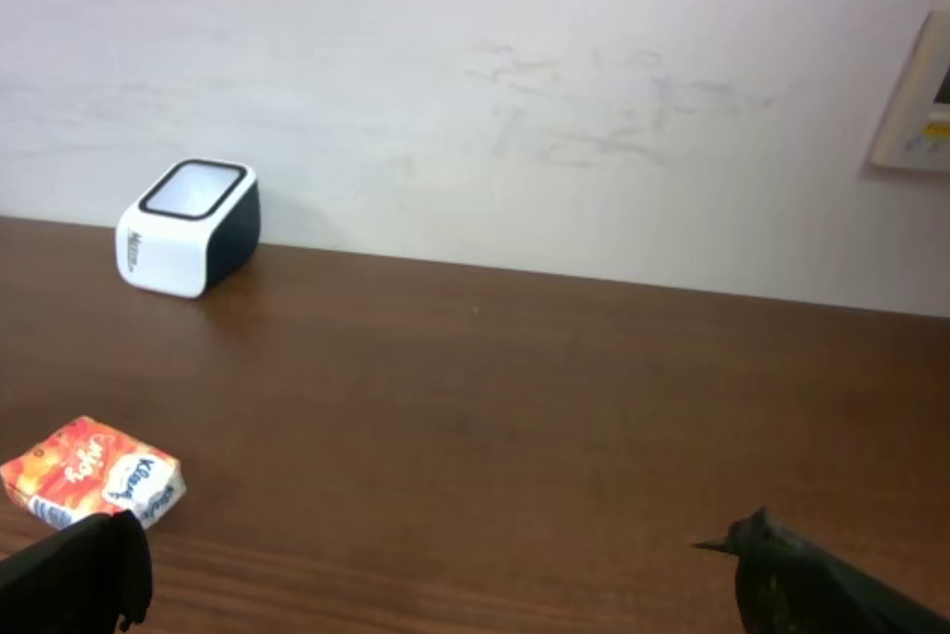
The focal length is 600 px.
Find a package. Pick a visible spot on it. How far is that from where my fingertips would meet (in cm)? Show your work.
Where the fingertips would meet: at (424, 552), depth ≈ 9.5 cm
Package: at (91, 471), depth ≈ 29.8 cm
Forward = object depth - fingertip depth = 29.8 - 9.5 = 20.3 cm
Right of the fingertips ≈ -16.7 cm
Down from the fingertips ≈ 3.5 cm
Distance = sqrt(forward^2 + right^2 + down^2) = sqrt(20.3^2 + (-16.7)^2 + 3.5^2) = 26.5 cm
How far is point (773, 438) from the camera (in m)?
0.407
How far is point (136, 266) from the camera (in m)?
0.519
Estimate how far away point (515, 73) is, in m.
0.533
